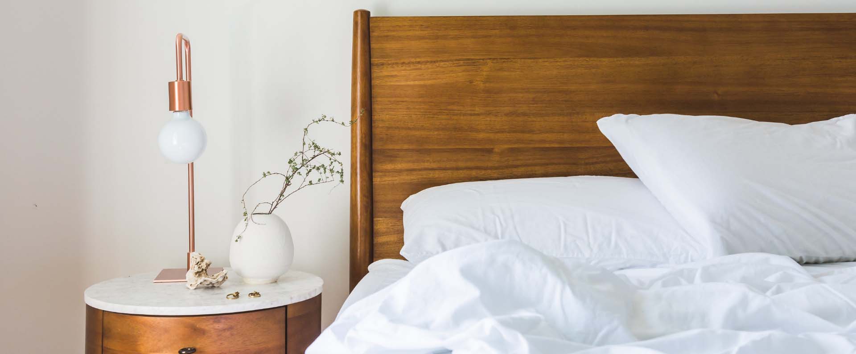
How wide does the hand have to open to take the round white vase at pixel (262, 249)?
Answer:
Roughly 0.12 meters.
Give the true size of the white marble tabletop at pixel (199, 298) along its longest axis.
Answer:
Roughly 0.40 meters.
How much does the dried plant sprig at pixel (301, 171) measure along its longest side?
Answer:
Roughly 0.38 meters.
From end to end, how long is the copper table lamp at pixel (182, 144)?
Answer:
Roughly 0.45 meters.
How wide is the bed post at pixel (360, 148) from the gripper's point of view?
Answer:
Roughly 0.04 meters.
